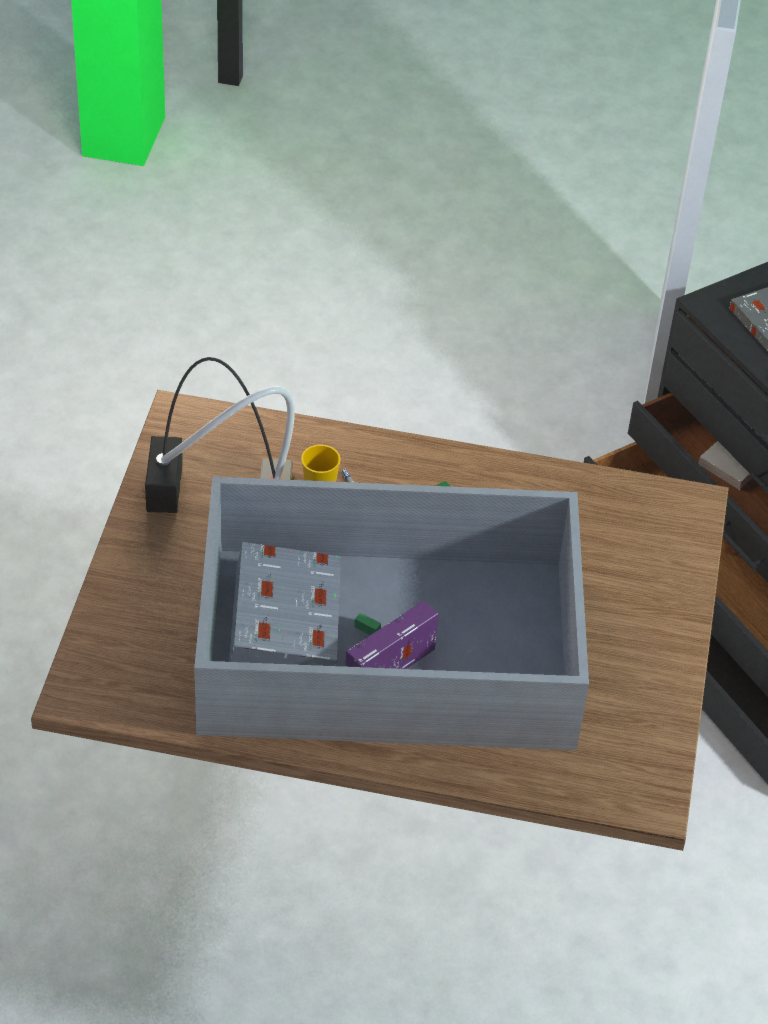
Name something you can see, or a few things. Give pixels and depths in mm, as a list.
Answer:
- cup (320, 463): 3791 mm

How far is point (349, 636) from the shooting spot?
11.776 feet

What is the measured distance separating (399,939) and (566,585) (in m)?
0.862

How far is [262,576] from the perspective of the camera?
356.5 centimetres

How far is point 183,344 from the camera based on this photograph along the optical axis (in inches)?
200.92

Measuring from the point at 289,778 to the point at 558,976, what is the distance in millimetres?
661

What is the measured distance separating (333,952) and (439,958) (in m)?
0.195

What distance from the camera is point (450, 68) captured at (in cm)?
588.0

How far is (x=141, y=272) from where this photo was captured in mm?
5267

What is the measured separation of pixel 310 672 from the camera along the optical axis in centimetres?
332.3

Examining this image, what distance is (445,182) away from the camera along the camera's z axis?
555.1 centimetres

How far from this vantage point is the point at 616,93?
5.838 m

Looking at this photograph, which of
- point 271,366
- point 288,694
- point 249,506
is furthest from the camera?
point 271,366

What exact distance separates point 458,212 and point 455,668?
7.108 feet

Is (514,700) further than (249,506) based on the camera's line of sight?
No

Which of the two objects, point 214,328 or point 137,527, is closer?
point 137,527

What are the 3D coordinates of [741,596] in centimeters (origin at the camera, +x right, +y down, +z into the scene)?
(73.3, 17.3, 448.7)

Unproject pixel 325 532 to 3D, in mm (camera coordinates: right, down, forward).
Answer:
(-98, 34, 3665)
